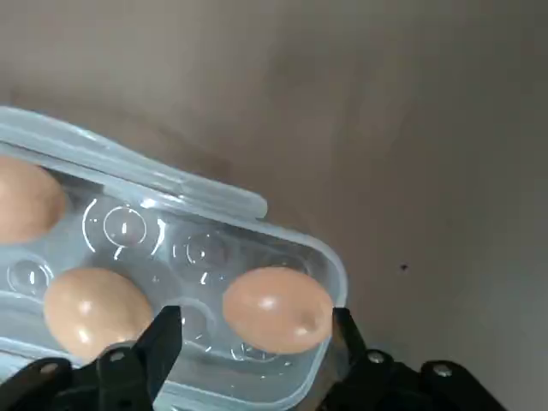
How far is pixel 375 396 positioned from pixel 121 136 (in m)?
0.165

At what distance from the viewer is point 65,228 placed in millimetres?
186

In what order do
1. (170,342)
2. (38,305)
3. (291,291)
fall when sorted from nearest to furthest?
(170,342) < (291,291) < (38,305)

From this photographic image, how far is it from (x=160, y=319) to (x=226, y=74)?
0.395 ft

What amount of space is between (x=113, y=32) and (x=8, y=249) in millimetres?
135

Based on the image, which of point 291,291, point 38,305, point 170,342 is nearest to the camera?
point 170,342

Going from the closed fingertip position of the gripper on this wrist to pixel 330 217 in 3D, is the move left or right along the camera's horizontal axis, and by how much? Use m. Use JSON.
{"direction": "right", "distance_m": 0.039}

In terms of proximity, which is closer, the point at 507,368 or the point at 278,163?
the point at 278,163

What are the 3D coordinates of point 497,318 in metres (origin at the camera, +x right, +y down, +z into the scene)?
(0.134, 0.065, 0.199)

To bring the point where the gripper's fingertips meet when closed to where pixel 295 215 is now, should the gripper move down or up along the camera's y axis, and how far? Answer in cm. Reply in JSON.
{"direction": "up", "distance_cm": 4.8}

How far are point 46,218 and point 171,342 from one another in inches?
3.51

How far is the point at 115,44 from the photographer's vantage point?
165 mm

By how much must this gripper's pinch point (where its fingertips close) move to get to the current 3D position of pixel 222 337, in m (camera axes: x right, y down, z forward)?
(-0.023, 0.025, 0.041)

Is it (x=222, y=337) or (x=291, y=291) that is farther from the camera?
(x=222, y=337)

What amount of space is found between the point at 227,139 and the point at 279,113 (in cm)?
3.0

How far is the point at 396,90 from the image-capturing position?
6.75 inches

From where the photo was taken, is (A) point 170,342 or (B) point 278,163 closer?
(A) point 170,342

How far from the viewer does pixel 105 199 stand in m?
0.181

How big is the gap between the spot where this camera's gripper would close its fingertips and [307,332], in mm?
25

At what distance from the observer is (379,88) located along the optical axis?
0.561 ft

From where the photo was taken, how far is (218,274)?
19.1 cm

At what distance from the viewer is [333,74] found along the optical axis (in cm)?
16.9

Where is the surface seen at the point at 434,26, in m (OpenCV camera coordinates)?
(0.080, -0.092, 0.165)

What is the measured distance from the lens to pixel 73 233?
18.6cm

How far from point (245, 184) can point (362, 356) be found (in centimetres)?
10.7

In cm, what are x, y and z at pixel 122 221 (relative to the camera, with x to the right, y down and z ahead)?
(-8.6, 0.6, 18.5)

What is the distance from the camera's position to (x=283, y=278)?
0.163 m
